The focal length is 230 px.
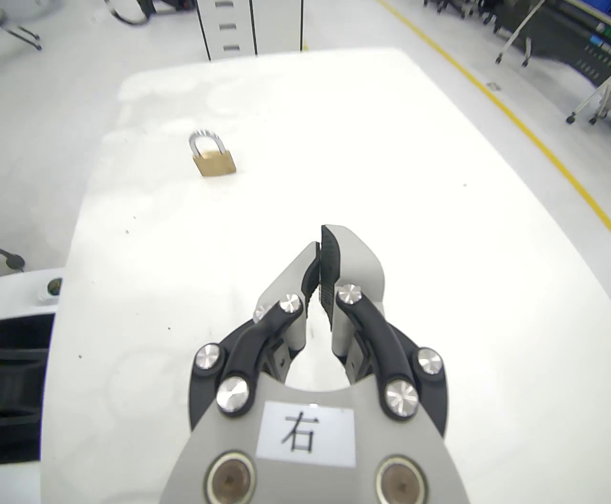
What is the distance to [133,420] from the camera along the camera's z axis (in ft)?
0.568

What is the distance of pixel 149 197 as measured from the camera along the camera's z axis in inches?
11.42

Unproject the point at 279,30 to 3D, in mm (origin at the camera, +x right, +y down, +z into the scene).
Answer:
(-264, -1859, 1894)

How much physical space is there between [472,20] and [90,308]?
4.701 meters

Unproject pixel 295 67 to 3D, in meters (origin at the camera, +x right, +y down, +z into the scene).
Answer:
(-0.028, -0.361, 0.455)

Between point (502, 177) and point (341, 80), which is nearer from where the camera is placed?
point (502, 177)

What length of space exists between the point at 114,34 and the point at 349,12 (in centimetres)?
293.3

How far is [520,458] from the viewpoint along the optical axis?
0.156m

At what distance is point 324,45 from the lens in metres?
2.120

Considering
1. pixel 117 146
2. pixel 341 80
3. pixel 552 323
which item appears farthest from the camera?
pixel 341 80

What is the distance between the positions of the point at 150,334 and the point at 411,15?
419.9cm

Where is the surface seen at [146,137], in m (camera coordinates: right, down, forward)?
(-0.266, -0.170, 0.353)

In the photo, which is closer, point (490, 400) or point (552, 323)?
point (490, 400)

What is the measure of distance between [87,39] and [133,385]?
4473 millimetres

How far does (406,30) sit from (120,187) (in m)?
3.430

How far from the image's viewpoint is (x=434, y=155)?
320 millimetres

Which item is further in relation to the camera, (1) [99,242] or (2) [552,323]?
(1) [99,242]

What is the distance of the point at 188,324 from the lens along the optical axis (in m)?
0.211

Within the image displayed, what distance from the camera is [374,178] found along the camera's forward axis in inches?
11.71

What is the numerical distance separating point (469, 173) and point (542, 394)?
0.260 m

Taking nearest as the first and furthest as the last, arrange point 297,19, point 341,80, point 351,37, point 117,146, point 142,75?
1. point 117,146
2. point 341,80
3. point 142,75
4. point 297,19
5. point 351,37

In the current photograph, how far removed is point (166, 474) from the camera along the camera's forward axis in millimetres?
155

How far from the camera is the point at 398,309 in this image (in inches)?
8.46
